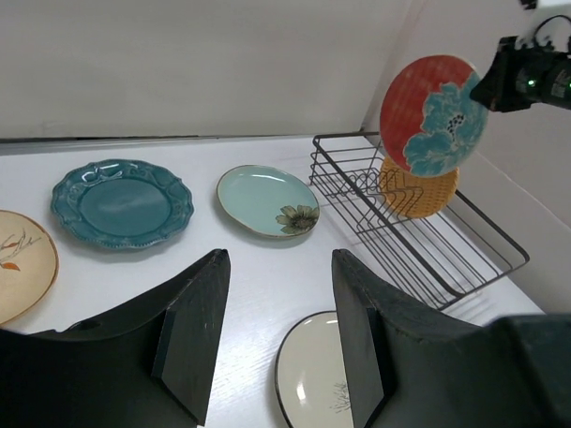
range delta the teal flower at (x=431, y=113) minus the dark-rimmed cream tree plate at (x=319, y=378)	16.7 centimetres
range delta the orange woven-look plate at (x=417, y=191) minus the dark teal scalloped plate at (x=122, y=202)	16.9 centimetres
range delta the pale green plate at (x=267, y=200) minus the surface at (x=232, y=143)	-11.2 centimetres
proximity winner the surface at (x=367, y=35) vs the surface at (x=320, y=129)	the surface at (x=367, y=35)
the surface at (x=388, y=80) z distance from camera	99.8 centimetres
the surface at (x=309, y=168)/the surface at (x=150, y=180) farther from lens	the surface at (x=309, y=168)
